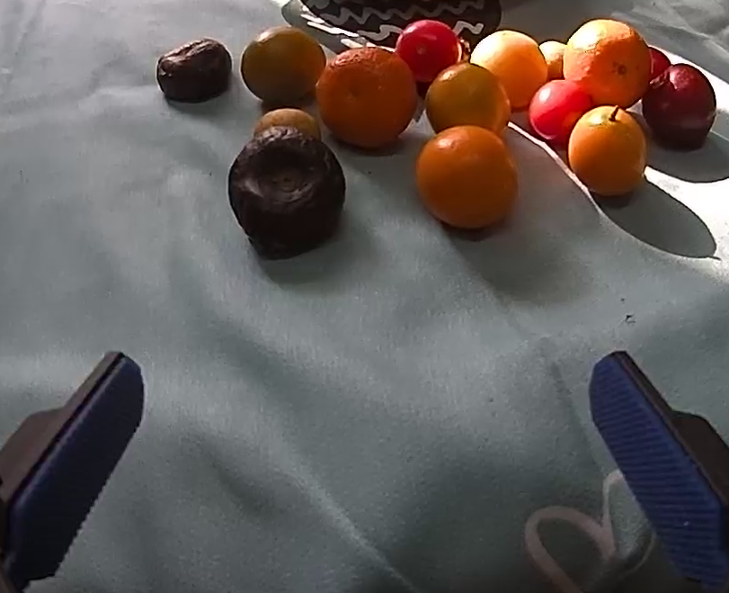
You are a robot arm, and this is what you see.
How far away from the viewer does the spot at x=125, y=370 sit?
10.8cm
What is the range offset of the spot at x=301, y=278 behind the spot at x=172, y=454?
4.9cm
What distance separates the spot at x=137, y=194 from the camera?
22.9cm
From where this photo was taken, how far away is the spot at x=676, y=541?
7.4cm
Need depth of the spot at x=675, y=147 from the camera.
23.5cm
